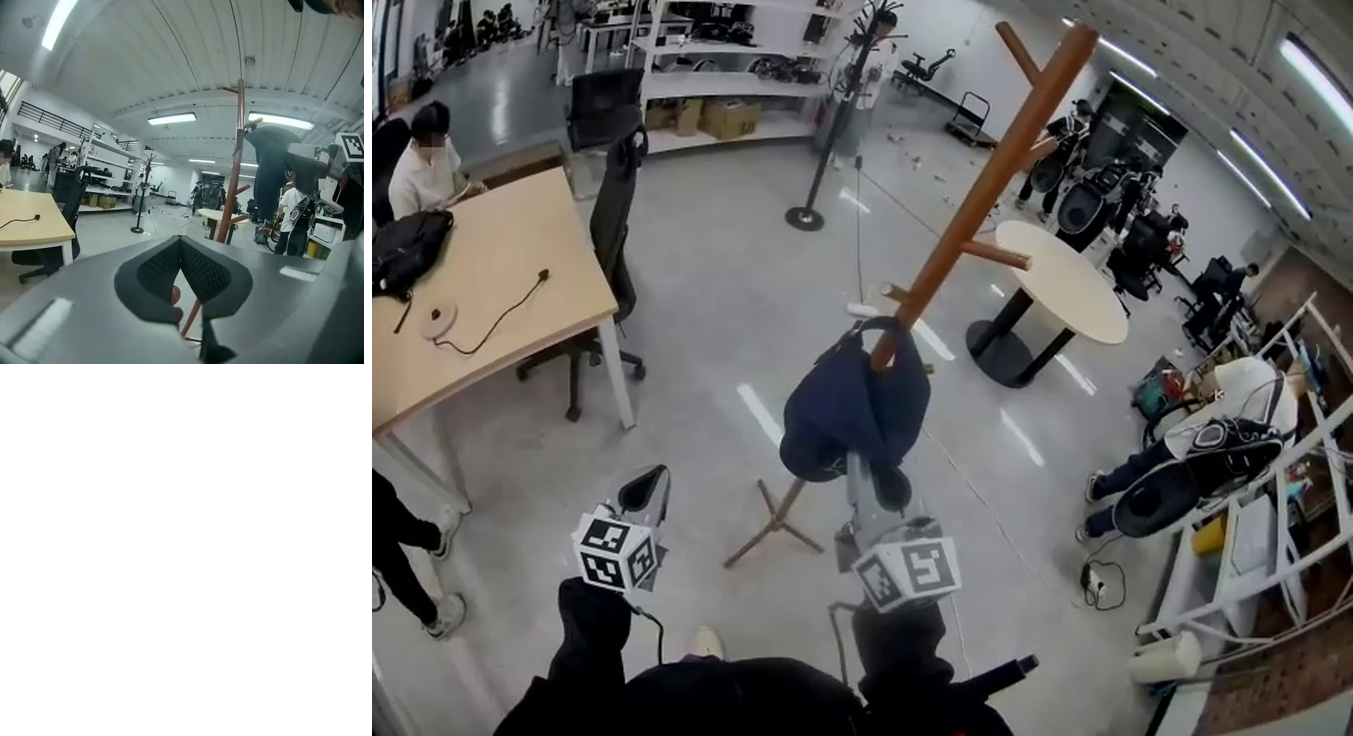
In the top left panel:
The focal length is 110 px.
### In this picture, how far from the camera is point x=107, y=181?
roughly 5.79 m

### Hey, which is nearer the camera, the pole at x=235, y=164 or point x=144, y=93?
the pole at x=235, y=164

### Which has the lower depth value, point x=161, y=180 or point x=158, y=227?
point x=158, y=227

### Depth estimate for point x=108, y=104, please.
roughly 2.27 m

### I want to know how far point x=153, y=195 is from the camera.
roughly 6.65 m

